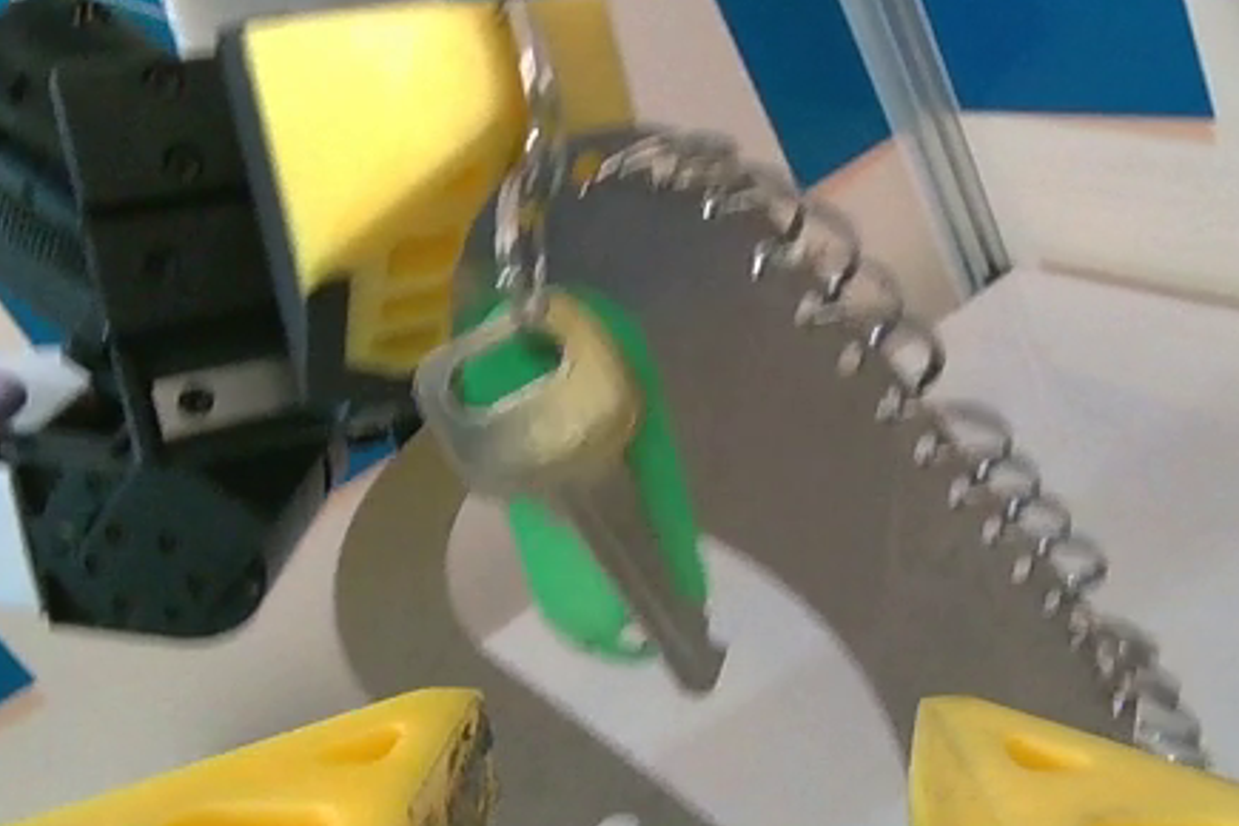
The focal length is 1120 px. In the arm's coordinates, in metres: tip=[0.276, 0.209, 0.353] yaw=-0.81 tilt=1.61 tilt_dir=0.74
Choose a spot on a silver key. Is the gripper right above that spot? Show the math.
Silver key: at (551, 442)
Spot straight below the gripper: below the picture
Error right in the picture ≈ -0.011 m
Error up in the picture ≈ 0.036 m
Picture right, in the arm's axes = (cos(yaw), sin(yaw)) = (cos(-0.81), sin(-0.81)) = (0.689, -0.724)
Picture up, in the arm's axes = (-sin(yaw), cos(yaw)) = (0.724, 0.689)
Move = error right × picture right + error up × picture up = -0.011 × (0.689, -0.724) + 0.036 × (0.724, 0.689) = (0.018, 0.033) m
Goal = tip + move = (0.276, 0.209) + (0.018, 0.033) = (0.294, 0.242) m
Distance to move = √(0.018² + 0.033²) = 0.038 m
Lined up (within 0.02 m)? 0.038 ≥ 0.02, so no
